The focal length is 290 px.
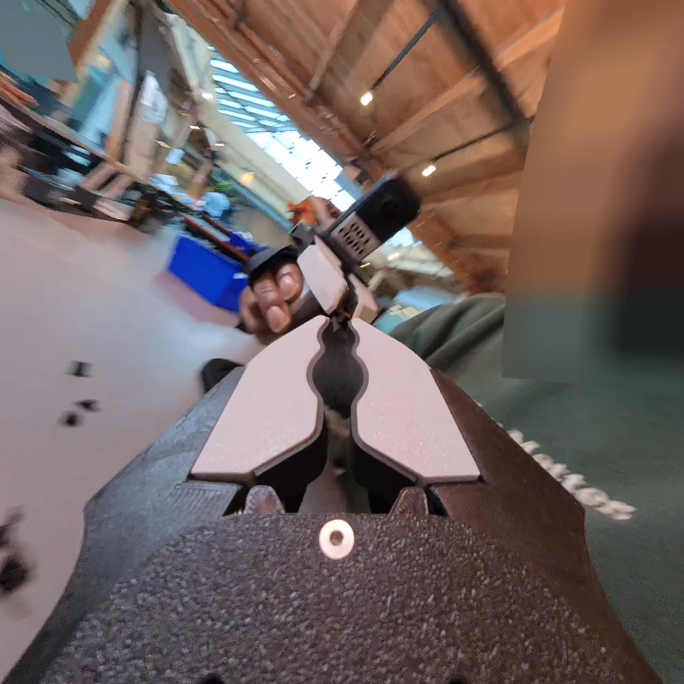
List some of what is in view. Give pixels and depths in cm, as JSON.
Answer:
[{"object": "table", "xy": [93, 314], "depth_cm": 33.6}]

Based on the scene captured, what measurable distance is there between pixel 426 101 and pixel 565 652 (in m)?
4.43

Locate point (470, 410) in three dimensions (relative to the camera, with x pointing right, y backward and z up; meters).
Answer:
(0.036, -0.080, -0.019)

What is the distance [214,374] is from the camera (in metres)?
0.35

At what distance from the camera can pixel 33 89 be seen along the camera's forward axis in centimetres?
261.9

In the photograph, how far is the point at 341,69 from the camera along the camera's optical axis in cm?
368.7

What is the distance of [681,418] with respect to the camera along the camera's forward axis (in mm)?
188

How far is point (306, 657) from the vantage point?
3.8cm

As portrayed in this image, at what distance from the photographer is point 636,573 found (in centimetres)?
15.2

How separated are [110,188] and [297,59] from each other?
4450 millimetres

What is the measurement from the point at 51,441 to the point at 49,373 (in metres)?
0.07

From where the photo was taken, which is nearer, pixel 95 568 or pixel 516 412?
pixel 95 568

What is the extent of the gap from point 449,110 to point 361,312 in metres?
4.17

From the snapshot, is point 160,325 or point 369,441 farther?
point 160,325

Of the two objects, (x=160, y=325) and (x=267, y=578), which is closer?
(x=267, y=578)

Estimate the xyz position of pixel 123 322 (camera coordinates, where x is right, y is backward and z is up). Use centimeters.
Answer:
(-27.6, -36.1, 2.5)

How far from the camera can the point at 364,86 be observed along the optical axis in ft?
12.16

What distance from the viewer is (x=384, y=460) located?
0.07 meters
